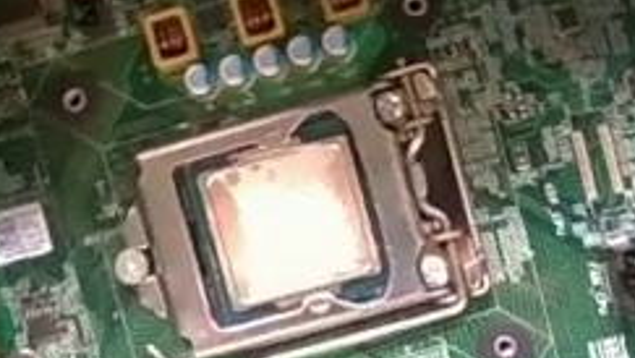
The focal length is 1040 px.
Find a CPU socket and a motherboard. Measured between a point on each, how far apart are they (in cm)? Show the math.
CPU socket: pixel (299, 233), depth ≈ 21.7 cm
Motherboard: pixel (131, 82), depth ≈ 22.1 cm
Offset in the image plane ≈ 4.8 cm
Depth offset = 22.1 - 21.7 = 0.4 cm
Straight-line distance = sqrt(offset in the image plane^2 + depth offset^2) = sqrt(4.8^2 + 0.4^2) = 4.8 cm
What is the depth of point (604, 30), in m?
0.22
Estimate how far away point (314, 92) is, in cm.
21.8
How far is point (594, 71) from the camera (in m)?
0.22
